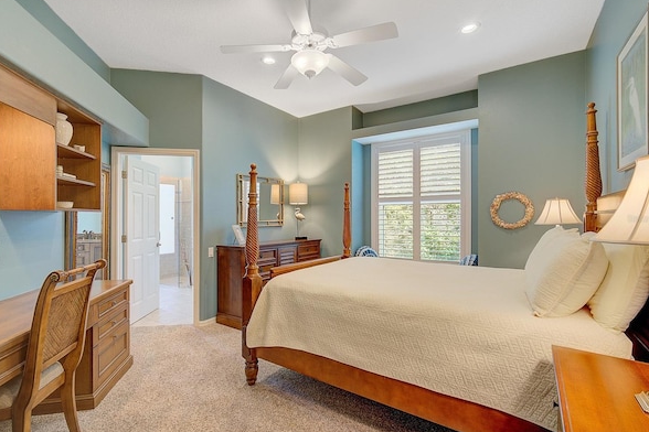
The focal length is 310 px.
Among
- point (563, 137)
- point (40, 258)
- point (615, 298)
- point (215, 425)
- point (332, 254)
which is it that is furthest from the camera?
point (332, 254)

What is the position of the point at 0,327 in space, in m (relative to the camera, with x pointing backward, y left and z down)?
(-1.46, 1.59, 0.55)

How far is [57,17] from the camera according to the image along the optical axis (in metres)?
2.52

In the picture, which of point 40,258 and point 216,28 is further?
point 216,28

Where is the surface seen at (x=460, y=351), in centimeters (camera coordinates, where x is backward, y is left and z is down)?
(-150, -65, 64)

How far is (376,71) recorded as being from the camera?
144 inches

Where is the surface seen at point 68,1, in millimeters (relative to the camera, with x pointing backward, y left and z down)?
(-2357, 1986, -1666)

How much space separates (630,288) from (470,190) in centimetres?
312

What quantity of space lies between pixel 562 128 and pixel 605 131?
0.84 m

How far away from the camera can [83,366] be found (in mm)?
2017

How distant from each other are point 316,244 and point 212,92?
2.54m

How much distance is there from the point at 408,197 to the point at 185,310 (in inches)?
141

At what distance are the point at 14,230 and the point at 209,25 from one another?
2187mm

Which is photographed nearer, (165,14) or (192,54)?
(165,14)

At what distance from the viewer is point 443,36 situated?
2.99 m

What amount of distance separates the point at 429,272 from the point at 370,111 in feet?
11.1

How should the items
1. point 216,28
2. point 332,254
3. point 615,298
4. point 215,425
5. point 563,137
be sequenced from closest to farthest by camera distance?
point 615,298 → point 215,425 → point 216,28 → point 563,137 → point 332,254

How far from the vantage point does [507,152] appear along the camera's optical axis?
3.65m

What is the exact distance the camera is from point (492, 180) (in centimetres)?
371

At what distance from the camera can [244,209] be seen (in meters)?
4.21

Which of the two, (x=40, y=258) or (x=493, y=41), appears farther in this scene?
(x=493, y=41)

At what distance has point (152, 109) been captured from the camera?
3536 millimetres

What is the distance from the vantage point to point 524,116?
3557mm
